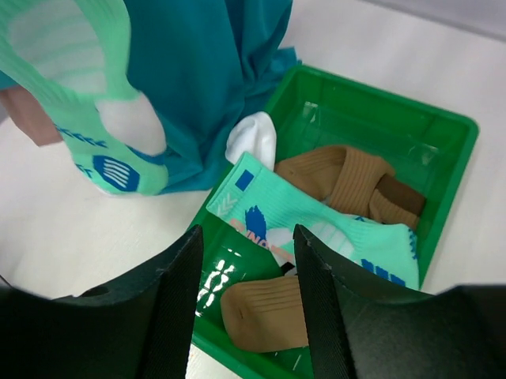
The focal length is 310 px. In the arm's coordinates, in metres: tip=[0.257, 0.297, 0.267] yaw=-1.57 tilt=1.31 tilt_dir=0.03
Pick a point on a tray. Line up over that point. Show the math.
Tray: at (466, 138)
Where the gripper would land: (278, 292)
Error right in the picture: about 0.227 m
Error up in the picture: about 0.157 m
Picture right, in the arm's axes = (cos(yaw), sin(yaw)) = (cos(-1.57), sin(-1.57)) = (0.001, -1.000)
Picture up, in the arm's axes = (-sin(yaw), cos(yaw)) = (1.000, 0.001)
Move = error right * picture right + error up * picture up = 0.227 * (0.001, -1.000) + 0.157 * (1.000, 0.001) = (0.157, -0.227) m
Target = tip + move = (0.257, 0.297) + (0.157, -0.227) = (0.414, 0.070) m
Length of the move = sqrt(0.157^2 + (-0.227)^2) = 0.276 m
Lined up to begin with (within 0.02 m)? 0.276 >= 0.02, so no
